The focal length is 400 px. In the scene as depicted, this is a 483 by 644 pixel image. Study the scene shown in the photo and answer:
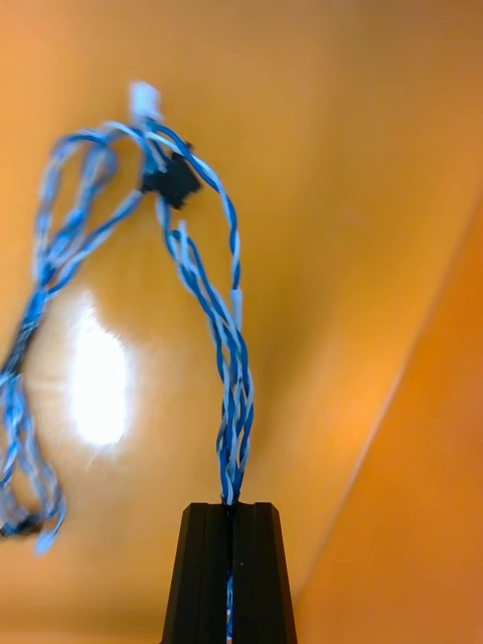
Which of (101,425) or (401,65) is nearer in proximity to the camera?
(401,65)

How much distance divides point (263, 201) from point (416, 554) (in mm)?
114

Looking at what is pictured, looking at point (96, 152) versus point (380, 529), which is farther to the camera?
point (380, 529)

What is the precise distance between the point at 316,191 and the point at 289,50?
3.2 cm

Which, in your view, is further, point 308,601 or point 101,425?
point 308,601

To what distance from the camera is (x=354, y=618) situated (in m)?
0.147

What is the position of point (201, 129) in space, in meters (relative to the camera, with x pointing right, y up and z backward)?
(-0.007, 0.046, -0.094)

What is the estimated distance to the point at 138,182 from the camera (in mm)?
98

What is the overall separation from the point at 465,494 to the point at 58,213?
12.8cm

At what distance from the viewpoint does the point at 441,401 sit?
0.116 m

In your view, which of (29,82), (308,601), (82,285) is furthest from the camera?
(308,601)

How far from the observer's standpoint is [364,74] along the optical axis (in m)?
0.092

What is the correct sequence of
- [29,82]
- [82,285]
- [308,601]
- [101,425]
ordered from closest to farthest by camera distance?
[29,82], [82,285], [101,425], [308,601]

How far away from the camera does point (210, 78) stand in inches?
3.52

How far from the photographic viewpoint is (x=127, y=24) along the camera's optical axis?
8.4cm

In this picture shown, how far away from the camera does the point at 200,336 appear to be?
119 millimetres

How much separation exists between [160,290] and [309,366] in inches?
2.09

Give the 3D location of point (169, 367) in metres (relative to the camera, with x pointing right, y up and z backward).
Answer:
(-0.020, -0.014, -0.123)

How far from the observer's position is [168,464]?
0.142 metres

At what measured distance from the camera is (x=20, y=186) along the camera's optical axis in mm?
96

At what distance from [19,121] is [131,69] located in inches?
1.11

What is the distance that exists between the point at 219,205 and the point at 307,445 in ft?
0.297

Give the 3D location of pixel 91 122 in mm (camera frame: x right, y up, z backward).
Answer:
(-33, 46, -91)
